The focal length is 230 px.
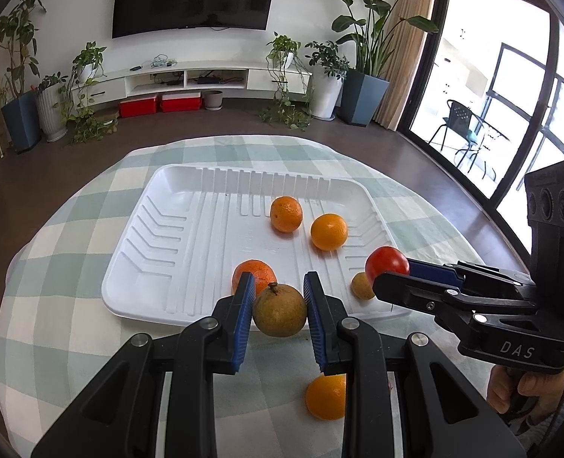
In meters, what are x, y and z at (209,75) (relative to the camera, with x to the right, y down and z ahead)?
(-0.619, -1.313, 1.610)

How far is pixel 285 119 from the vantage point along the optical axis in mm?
1684

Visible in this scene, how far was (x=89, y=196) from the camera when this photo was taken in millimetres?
233

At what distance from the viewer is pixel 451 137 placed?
77.27 inches

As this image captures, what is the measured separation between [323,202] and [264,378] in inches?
8.96

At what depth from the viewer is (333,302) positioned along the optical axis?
3.77 inches

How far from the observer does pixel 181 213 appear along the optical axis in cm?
24.8

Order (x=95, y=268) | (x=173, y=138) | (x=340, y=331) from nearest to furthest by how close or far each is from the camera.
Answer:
(x=340, y=331) < (x=95, y=268) < (x=173, y=138)

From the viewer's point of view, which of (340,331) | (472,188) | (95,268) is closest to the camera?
(340,331)

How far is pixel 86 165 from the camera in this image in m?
1.00

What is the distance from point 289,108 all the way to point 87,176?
1.58m

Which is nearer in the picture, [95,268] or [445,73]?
[95,268]

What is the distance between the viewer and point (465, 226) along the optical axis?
1.30m

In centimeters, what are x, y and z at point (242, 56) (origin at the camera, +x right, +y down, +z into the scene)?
(-34.4, -151.5, 161.2)

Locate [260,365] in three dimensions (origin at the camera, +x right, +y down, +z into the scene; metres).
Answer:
(-0.016, 0.104, 0.155)

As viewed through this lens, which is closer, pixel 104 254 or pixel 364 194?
pixel 104 254

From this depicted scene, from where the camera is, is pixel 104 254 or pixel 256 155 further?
pixel 256 155

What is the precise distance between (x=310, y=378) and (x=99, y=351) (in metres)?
0.17

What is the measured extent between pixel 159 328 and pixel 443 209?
1760 millimetres

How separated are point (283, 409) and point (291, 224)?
6.92 inches

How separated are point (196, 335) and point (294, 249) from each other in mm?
176

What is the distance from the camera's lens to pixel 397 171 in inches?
62.18

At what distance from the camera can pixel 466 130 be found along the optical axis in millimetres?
1688
